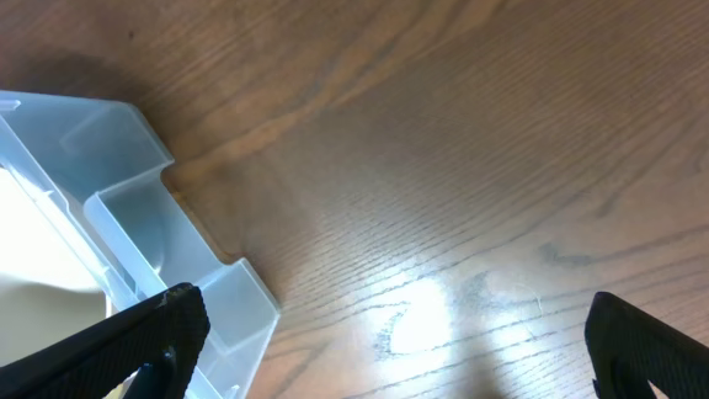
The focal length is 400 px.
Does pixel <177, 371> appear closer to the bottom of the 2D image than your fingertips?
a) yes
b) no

a)

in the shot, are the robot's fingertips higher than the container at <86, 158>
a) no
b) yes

a)

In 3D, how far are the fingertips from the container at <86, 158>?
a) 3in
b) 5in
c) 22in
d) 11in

d)

